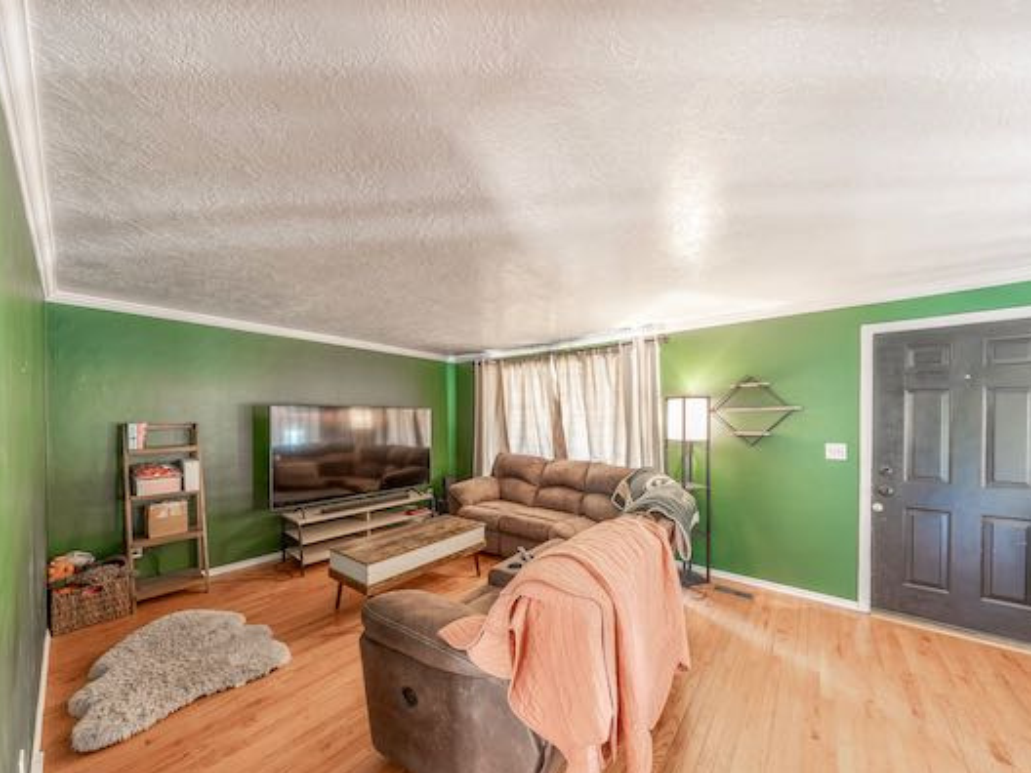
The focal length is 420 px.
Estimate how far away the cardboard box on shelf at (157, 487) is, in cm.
323.6
